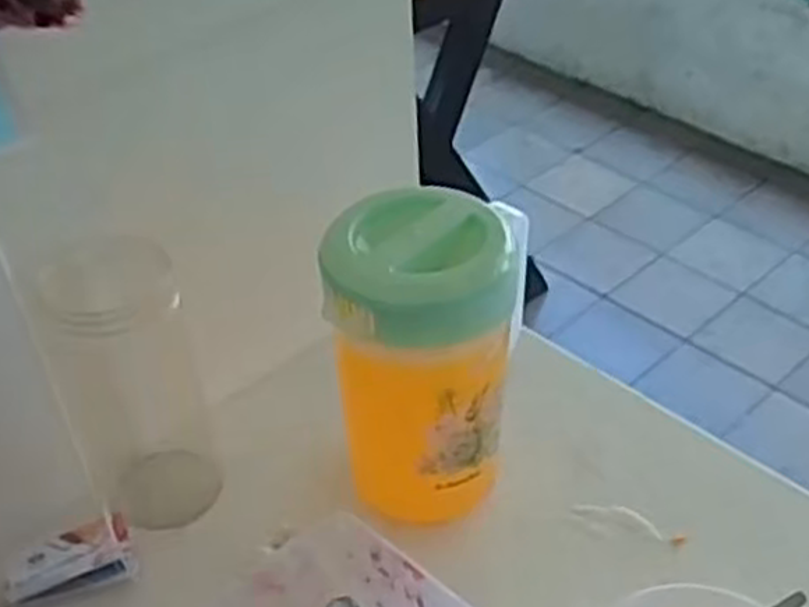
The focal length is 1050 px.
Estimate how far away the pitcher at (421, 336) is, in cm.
74.4
